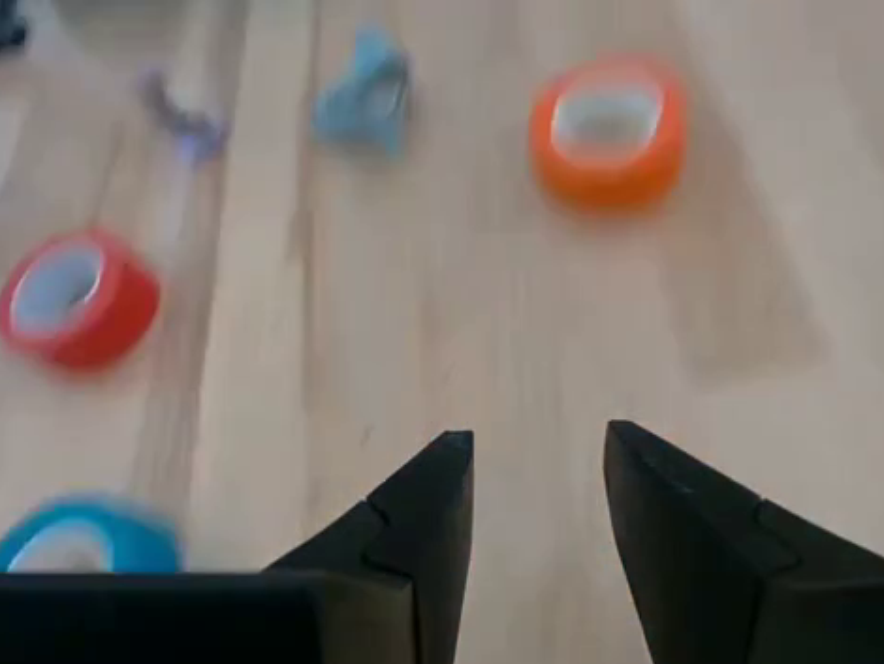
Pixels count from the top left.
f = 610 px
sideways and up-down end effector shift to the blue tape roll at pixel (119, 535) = 5 inches left and 3 inches down
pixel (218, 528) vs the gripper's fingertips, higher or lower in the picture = lower
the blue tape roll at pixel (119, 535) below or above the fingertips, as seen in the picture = below
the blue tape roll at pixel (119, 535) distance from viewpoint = 8 inches
